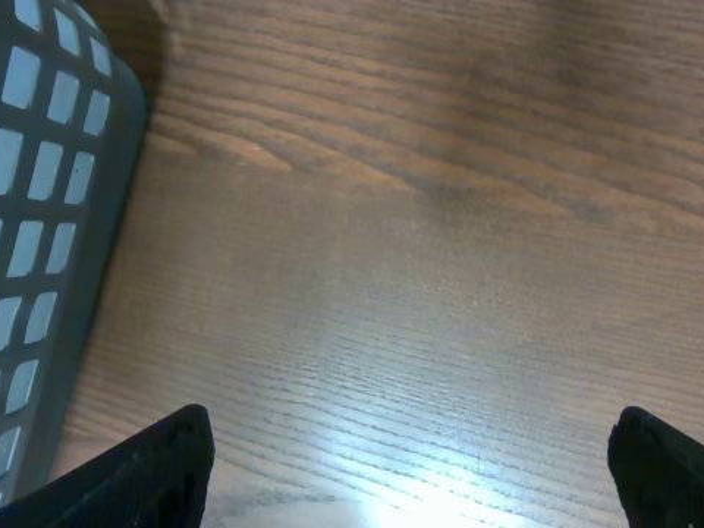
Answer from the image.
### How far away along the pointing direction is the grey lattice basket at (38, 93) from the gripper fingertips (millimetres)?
139 mm

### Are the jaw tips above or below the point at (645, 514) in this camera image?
above

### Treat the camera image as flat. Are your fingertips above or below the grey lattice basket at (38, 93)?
below

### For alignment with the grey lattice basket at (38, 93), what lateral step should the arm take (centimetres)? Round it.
16 cm left

